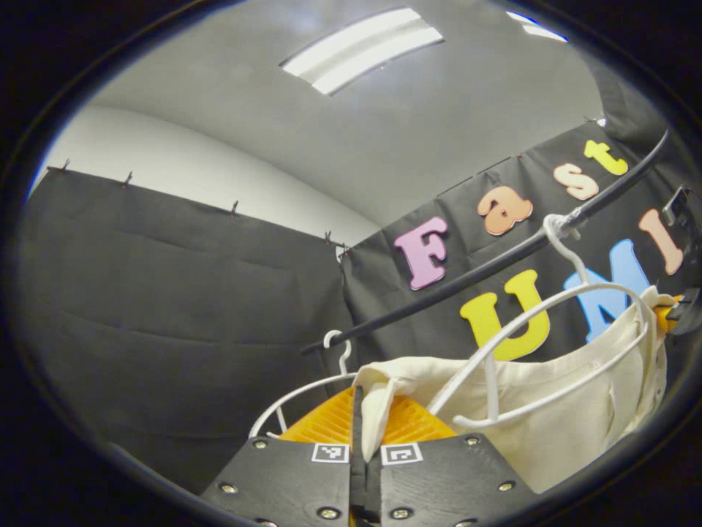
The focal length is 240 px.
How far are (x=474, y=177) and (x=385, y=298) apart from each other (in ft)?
2.871

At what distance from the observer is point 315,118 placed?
5.628 ft

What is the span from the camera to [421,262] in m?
1.114

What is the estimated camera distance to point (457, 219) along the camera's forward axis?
105.3 centimetres

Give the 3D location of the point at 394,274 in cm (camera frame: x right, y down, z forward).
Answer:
(22.6, 6.7, 120.1)

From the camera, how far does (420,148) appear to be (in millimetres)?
2017

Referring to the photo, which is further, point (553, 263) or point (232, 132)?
point (232, 132)

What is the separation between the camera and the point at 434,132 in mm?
1830

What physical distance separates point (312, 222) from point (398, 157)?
1.162 meters

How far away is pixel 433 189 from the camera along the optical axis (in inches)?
98.03

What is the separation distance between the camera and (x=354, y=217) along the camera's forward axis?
2701 millimetres

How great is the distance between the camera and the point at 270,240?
1184 mm

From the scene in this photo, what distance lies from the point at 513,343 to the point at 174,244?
136.1 cm

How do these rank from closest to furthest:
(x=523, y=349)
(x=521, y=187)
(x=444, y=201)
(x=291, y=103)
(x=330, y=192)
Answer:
1. (x=523, y=349)
2. (x=521, y=187)
3. (x=444, y=201)
4. (x=291, y=103)
5. (x=330, y=192)

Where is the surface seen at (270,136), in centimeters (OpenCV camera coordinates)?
(-79.9, -138.0, 185.2)

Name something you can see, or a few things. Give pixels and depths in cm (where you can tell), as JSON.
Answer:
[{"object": "black rail", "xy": [483, 271], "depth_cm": 25.4}, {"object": "cream shirt", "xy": [556, 417]}, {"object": "white hanger", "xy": [523, 320]}]

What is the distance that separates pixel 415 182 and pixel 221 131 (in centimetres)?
218.3

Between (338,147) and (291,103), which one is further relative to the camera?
(338,147)
